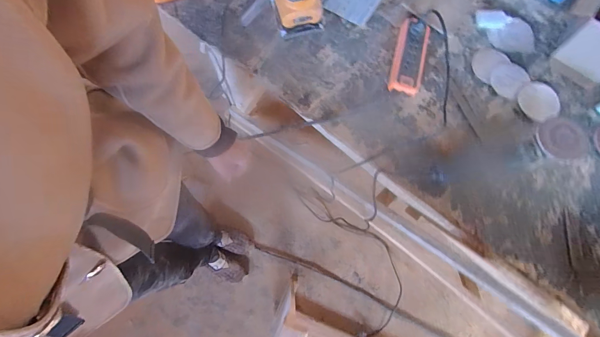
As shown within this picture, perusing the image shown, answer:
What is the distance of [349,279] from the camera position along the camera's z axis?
125.4 centimetres

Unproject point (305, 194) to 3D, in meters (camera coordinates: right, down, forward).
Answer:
(0.025, 0.108, 1.304)

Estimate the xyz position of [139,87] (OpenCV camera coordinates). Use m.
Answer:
(-0.186, -0.095, 0.366)

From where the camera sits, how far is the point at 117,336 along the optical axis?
118.4cm

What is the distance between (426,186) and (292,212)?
2.325 ft

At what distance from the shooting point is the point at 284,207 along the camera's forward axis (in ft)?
4.265

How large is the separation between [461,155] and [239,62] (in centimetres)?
54.2

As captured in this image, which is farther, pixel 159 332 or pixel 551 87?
pixel 159 332

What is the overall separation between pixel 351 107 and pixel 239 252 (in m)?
0.774

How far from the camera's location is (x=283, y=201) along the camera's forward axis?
4.281 ft

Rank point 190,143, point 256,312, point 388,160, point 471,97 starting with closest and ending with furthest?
1. point 190,143
2. point 388,160
3. point 471,97
4. point 256,312

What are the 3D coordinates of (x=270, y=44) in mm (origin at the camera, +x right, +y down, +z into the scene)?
(-72, -301, 767)

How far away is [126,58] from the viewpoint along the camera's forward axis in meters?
0.336

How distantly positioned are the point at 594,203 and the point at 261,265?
1009 millimetres

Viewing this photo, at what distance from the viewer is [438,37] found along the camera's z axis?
77.7 centimetres

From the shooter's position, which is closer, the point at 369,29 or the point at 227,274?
the point at 369,29

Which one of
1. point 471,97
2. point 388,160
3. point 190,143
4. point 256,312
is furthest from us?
point 256,312

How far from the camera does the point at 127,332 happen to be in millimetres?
1195

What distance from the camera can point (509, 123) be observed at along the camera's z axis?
0.710 meters

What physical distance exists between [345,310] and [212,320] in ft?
1.685

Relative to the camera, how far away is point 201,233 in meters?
0.809

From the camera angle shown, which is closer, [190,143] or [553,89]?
[190,143]

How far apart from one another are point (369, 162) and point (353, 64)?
25.0 centimetres
